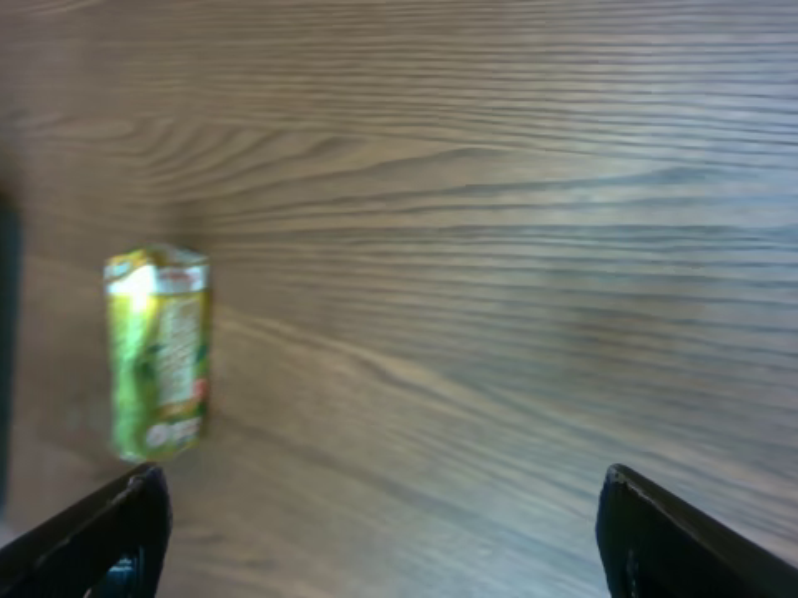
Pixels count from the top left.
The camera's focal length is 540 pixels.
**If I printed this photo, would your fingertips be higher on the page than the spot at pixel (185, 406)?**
no

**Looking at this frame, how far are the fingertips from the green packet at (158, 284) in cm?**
27 cm

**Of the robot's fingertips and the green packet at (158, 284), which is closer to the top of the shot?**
the green packet at (158, 284)

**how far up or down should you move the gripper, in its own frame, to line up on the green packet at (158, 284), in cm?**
down 6 cm

